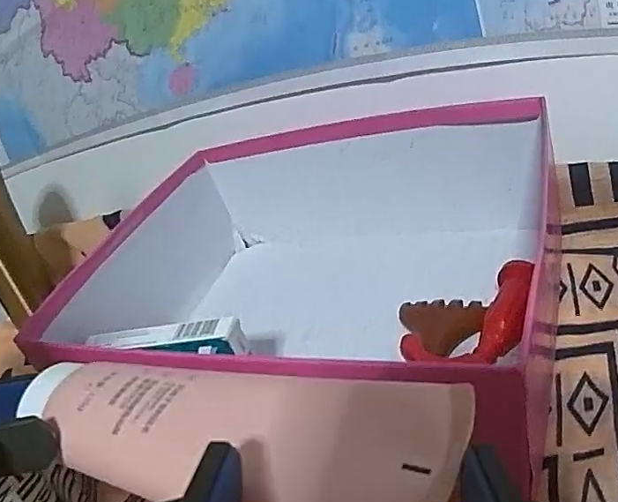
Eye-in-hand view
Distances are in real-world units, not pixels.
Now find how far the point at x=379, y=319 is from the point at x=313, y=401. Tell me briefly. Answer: About 0.233 meters apart.
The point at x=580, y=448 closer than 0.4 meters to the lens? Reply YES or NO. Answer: YES.
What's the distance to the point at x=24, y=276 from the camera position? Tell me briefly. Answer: It's about 0.545 meters away.
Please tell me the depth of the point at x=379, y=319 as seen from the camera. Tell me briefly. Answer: Close to 0.358 meters.
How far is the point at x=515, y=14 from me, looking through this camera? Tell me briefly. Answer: Roughly 0.336 meters.
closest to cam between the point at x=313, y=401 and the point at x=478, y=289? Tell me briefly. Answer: The point at x=313, y=401 is closer to the camera.
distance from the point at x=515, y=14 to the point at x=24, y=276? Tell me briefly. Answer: Just about 0.536 meters.
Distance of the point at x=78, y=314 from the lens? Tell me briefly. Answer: Approximately 0.344 meters.
